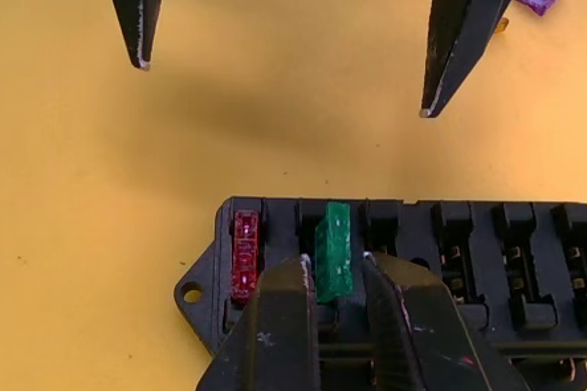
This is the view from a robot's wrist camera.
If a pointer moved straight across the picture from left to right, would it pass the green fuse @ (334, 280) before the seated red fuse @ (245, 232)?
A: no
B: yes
A
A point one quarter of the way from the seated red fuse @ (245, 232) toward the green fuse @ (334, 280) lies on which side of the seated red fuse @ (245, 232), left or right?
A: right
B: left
A
